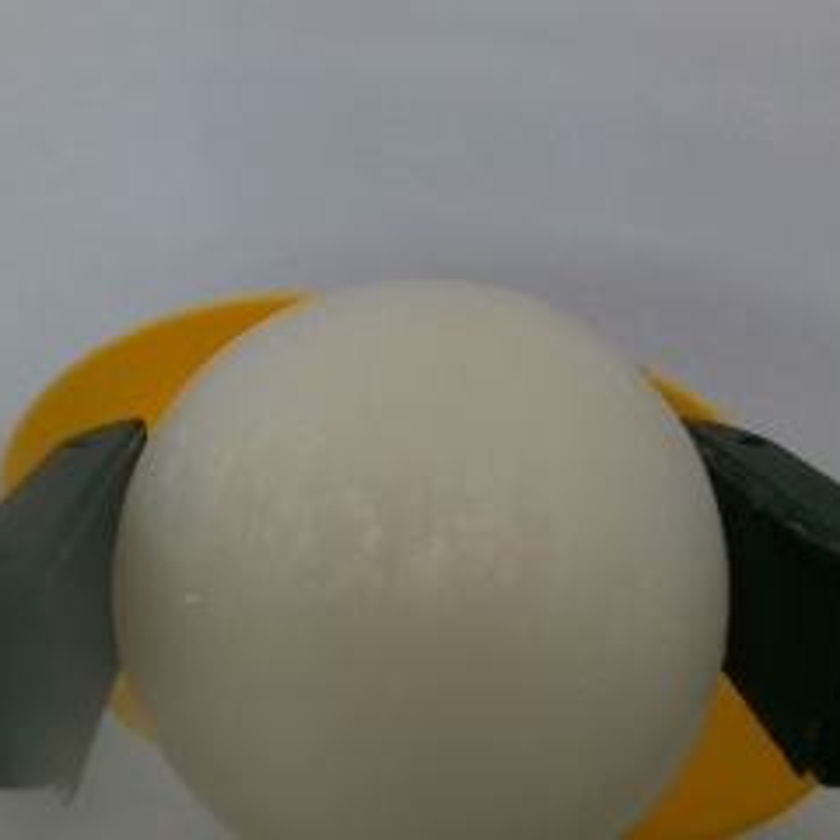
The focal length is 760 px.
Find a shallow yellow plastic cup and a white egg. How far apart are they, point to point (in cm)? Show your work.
Shallow yellow plastic cup: at (120, 383), depth ≈ 12.9 cm
White egg: at (418, 579), depth ≈ 6.4 cm
Offset in the image plane ≈ 4.8 cm
Depth offset = 12.9 − 6.4 = 6.5 cm
Distance = √(offset in the image plane² + depth offset²) = √(4.8² + 6.5²) = 8.1 cm
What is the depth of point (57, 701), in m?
0.069
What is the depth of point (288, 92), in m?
0.202
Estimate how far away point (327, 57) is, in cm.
20.4
